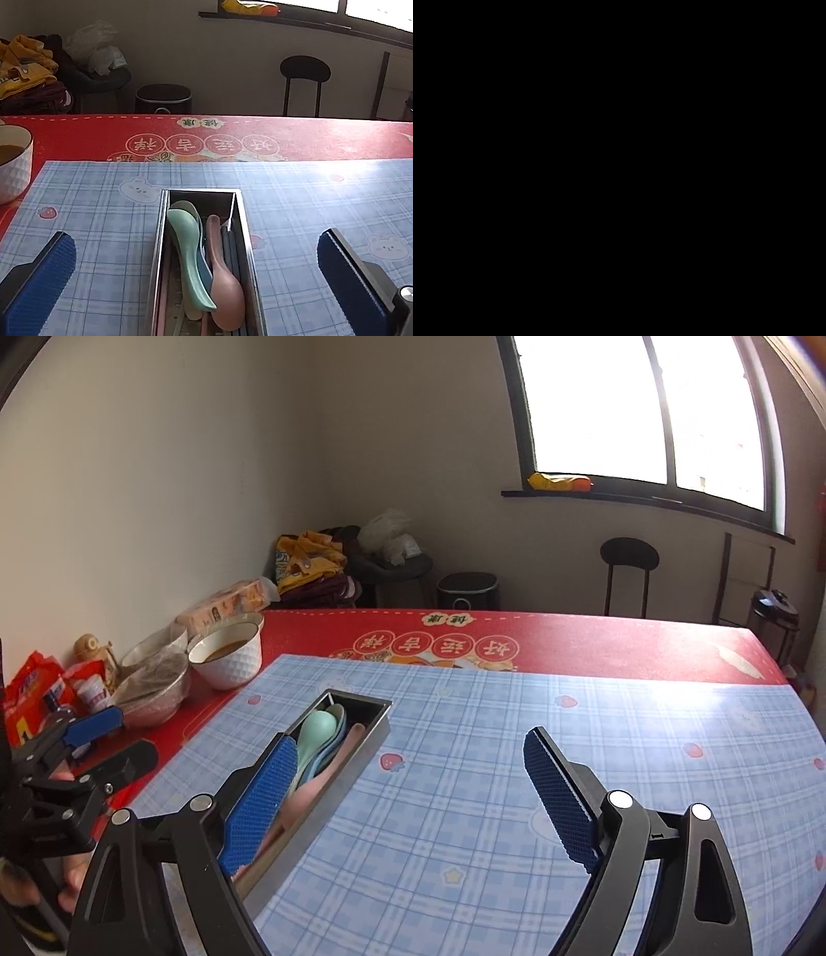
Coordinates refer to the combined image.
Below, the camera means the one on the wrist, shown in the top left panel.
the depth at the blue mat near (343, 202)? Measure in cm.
42.3
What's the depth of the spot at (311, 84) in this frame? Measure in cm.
137.0
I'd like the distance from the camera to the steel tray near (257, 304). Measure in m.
0.233
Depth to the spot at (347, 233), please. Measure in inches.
14.4
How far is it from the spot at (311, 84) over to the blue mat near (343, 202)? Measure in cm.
109.5
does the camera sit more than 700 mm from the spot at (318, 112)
yes
